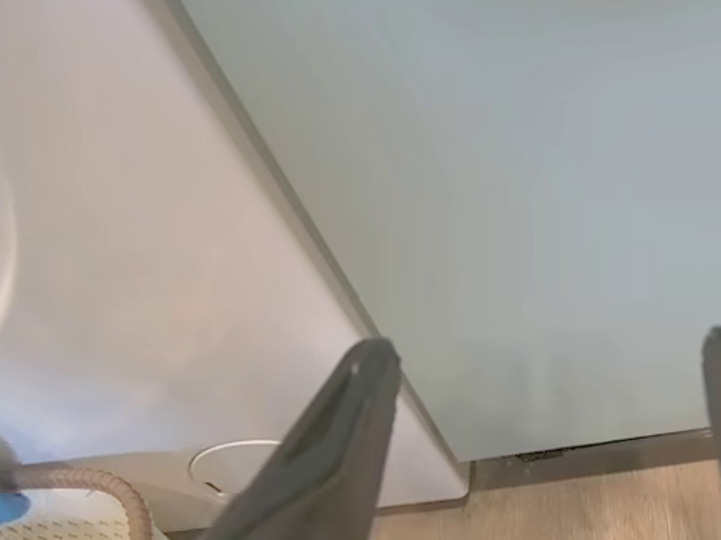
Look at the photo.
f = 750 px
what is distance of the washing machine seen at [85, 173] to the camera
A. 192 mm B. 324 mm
B. 324 mm
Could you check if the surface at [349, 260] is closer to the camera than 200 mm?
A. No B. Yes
A. No
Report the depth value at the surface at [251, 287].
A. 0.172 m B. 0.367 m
B. 0.367 m
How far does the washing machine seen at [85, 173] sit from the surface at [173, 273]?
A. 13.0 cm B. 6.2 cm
B. 6.2 cm
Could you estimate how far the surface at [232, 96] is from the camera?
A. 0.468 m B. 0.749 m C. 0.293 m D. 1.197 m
C. 0.293 m
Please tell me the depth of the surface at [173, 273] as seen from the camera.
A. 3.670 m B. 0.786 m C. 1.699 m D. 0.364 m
D. 0.364 m
